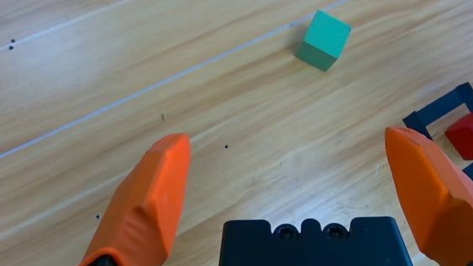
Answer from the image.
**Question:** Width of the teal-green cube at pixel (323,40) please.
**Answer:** Around 4.1 centimetres.

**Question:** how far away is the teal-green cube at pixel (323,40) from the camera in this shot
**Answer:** Around 33.1 centimetres.

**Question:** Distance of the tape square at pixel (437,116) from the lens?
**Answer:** Around 38.0 centimetres.

